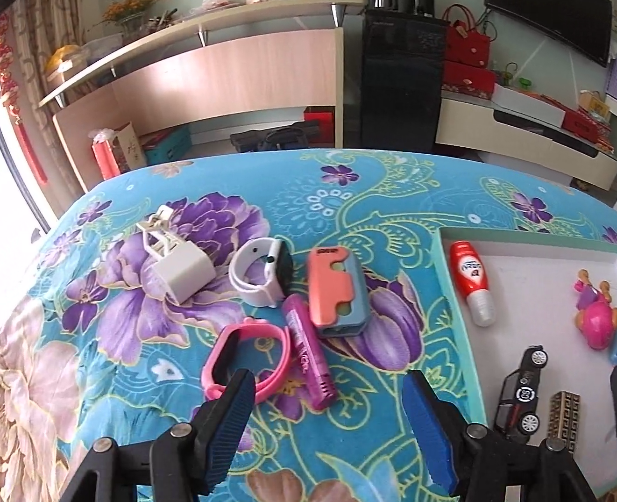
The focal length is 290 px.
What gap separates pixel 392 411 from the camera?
0.146 meters

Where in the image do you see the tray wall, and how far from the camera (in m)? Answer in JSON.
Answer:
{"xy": [458, 323], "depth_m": 0.161}

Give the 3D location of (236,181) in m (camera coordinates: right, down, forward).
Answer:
(-0.088, -0.087, 0.340)

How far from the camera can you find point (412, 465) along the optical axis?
0.119m

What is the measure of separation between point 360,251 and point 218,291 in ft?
0.407

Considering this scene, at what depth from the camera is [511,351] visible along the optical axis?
6.29 inches

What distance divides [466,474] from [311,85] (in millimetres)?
1418

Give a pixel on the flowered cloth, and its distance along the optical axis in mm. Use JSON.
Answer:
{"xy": [367, 211], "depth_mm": 277}

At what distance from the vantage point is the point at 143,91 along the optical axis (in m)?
1.182

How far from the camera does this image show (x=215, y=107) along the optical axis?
4.221 feet

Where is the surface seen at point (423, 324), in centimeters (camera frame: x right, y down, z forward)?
(8.3, 5.1, 19.0)

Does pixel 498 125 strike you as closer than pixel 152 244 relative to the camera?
No

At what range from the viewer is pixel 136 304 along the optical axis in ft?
0.720

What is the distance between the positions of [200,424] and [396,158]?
1.180 feet

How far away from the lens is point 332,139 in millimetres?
1371

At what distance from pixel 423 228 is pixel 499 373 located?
15.1cm

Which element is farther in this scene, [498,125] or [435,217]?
[498,125]

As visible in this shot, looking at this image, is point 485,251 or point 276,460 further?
point 485,251

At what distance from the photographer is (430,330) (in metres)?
0.185
